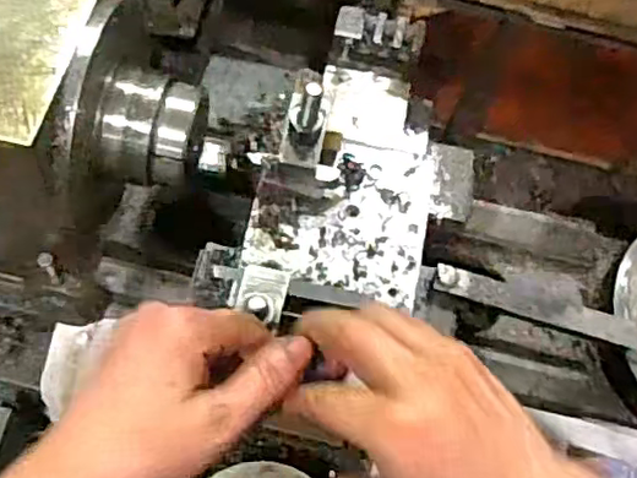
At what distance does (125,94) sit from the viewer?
1.424 feet

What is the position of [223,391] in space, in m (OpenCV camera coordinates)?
(-0.038, 0.061, 0.291)

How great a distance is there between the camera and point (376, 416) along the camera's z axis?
11.00 inches

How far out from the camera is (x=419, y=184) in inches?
19.93

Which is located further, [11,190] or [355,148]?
[355,148]

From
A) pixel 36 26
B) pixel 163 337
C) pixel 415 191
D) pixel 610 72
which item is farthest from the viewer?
pixel 610 72

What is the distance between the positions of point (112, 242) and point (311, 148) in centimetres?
18.8

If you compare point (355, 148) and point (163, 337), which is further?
point (355, 148)

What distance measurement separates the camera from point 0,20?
1.273 ft

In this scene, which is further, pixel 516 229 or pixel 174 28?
pixel 174 28

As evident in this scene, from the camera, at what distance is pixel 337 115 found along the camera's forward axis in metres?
0.57

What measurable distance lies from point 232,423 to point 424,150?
34.7 cm

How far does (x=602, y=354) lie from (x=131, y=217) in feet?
1.20

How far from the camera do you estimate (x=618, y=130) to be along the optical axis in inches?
27.71

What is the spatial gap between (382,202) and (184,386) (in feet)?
0.80

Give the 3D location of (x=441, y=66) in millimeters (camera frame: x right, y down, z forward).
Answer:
(113, -161, 709)

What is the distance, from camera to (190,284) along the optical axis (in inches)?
20.52

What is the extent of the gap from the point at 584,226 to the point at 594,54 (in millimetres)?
171

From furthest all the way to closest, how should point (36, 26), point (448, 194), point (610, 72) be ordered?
point (610, 72) → point (448, 194) → point (36, 26)

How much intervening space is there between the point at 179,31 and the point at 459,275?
0.35 metres

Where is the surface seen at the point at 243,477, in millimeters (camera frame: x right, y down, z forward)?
(-45, 141, 430)

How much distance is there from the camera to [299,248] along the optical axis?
1.538 ft

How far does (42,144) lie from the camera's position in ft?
1.25
